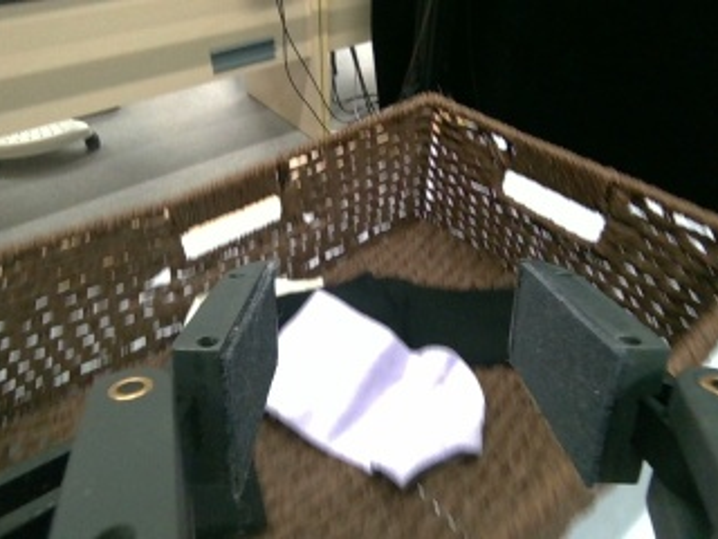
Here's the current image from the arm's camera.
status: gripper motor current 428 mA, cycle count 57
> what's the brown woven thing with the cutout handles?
a basket
> How far would I have to move to get from the lilac sock at x=375, y=394 to the spot at x=431, y=315 in a straight line? [millimetres] A rough figure will do.
~85 mm
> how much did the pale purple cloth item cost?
i can't tell the price of the pale purple cloth from a photo.
> please estimate depth for the lilac sock at x=375, y=394
[millimetres] A rough figure will do.
~305 mm
> What is the depth value of pixel x=176, y=120? [millimetres] A rough figure will do.
~1953 mm
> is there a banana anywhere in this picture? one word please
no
> For this image, determine the depth of the spot at x=431, y=315. [millimetres] A rough figure will do.
~363 mm
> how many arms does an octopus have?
an octopus has eight arms.
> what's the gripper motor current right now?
the gripper motor current is 428 mA.
